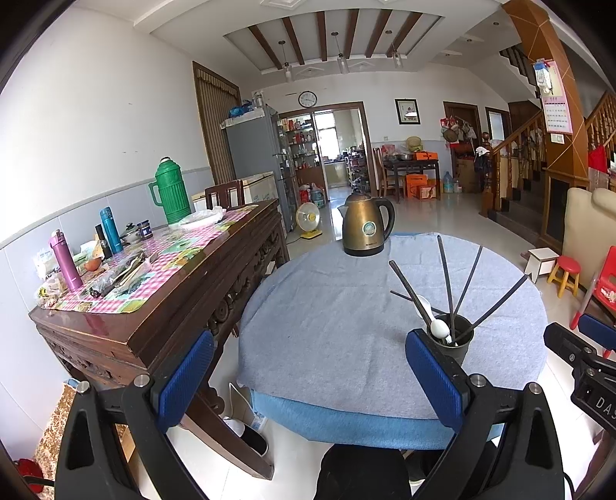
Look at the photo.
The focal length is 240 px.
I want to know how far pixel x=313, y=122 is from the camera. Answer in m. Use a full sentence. From the viewpoint of this photo, pixel x=313, y=122 is 4.01m away.
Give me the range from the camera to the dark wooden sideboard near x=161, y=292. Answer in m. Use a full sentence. The dark wooden sideboard near x=161, y=292 has a depth from the camera of 0.36m.
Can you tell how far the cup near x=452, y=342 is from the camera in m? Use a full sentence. The distance between the lens and the cup near x=452, y=342 is 0.30m.
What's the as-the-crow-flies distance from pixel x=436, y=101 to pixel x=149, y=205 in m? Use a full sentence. Pixel x=436, y=101 and pixel x=149, y=205 sit about 5.17m from each other.
